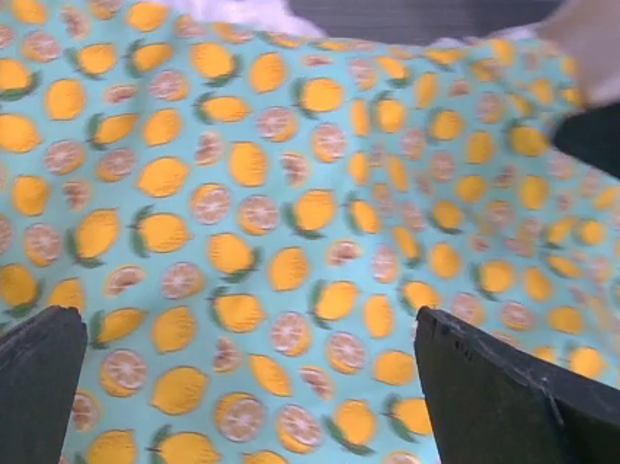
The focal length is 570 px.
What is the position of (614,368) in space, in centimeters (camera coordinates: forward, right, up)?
(32.6, 16.8, -7.6)

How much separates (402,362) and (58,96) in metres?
0.208

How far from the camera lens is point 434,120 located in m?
0.348

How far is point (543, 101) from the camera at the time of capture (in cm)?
39.5

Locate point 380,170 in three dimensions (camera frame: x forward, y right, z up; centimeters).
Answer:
(30.7, 3.7, 3.2)

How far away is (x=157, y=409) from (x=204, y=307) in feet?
0.155

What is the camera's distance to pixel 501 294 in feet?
1.027

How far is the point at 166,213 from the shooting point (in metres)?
0.256

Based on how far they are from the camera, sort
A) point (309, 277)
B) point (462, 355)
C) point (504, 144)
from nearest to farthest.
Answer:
1. point (462, 355)
2. point (309, 277)
3. point (504, 144)

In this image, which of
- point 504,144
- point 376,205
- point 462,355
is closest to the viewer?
point 462,355

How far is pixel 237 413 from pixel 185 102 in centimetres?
15.0

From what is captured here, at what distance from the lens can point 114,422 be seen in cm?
22.0

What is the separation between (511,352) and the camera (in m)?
0.108

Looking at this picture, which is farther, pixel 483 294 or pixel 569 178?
pixel 569 178

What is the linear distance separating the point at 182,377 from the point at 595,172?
29.8 cm

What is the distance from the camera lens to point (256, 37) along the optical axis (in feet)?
1.007

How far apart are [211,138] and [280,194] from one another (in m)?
0.042

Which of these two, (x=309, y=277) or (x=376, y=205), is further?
(x=376, y=205)

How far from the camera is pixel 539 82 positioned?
0.401 m

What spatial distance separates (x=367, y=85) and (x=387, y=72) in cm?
2.4

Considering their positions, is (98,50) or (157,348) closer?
(157,348)

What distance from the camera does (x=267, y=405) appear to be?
0.783 ft

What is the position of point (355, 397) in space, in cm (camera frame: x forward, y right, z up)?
(25.4, 2.0, -7.4)
